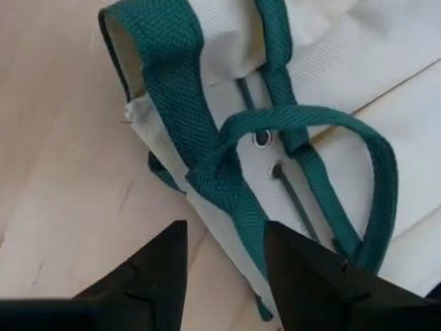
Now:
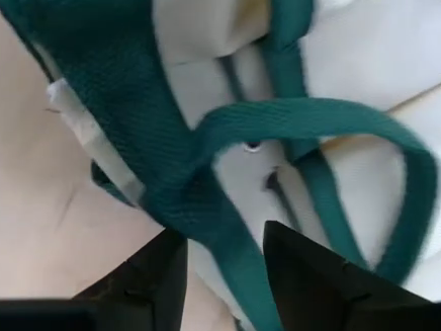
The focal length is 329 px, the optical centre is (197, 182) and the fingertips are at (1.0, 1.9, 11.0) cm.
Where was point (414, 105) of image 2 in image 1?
[371, 108]
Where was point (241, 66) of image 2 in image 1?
[250, 85]
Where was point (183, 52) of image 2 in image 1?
[214, 77]
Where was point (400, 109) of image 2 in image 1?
[361, 112]
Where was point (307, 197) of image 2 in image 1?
[304, 182]
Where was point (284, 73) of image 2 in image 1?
[278, 89]
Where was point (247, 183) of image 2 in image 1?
[259, 173]
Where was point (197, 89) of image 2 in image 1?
[222, 102]
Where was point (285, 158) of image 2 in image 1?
[285, 152]
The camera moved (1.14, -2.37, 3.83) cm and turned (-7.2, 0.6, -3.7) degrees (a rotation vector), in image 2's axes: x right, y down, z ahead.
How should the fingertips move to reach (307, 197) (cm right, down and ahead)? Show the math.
Match in image 1: (304, 182)
Lens distortion: small
Without the rotation = (304, 182) rotated by (7.2, -0.6, 3.7) degrees = (302, 147)
Shift in y = 147 - 197 = -50 px
Pixels from centre = 147 - 182 = -35 px
Depth = (focal length * move down - pixels from centre * move ahead) / shift = (329 * (-2.37) - (-35) * 3.83) / (-50) = (-779.73 - (-134.05)) / (-50) = -645.68 / (-50) = 12.9 cm
Right of the camera = (x - centre x) * depth / focal length = (307 - 197) * 12.9 / 329 = 4.3 cm
Down from the camera = (y - centre y) * depth / focal length = (197 - 182) * 12.9 / 329 = 0.6 cm
From the fingertips = (right, down, depth) - fingertips = (4.3, 0.6, 12.9) - (1.0, 1.9, 11.0) = (3.3, -1.3, 1.9) cm
Between the fingers? no
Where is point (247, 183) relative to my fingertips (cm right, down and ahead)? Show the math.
Match in image 1: (259, 173)
Lens distortion: small
Without the rotation = (259, 173) rotated by (7.2, -0.6, 3.7) degrees = (258, 135)
Shift in y = 135 - 183 = -48 px
Pixels from centre = 135 - 182 = -47 px
Depth = (focal length * move down - pixels from centre * move ahead) / shift = (329 * (-2.37) - (-47) * 3.83) / (-48) = (-779.73 - (-180.01)) / (-48) = -599.72 / (-48) = 12.5 cm
Right of the camera = (x - centre x) * depth / focal length = (247 - 197) * 12.5 / 329 = 1.9 cm
Down from the camera = (y - centre y) * depth / focal length = (183 - 182) * 12.5 / 329 = 0.0 cm
From the fingertips = (right, down, depth) - fingertips = (1.9, 0.0, 12.5) - (1.0, 1.9, 11.0) = (0.9, -1.9, 1.5) cm
Between the fingers? no
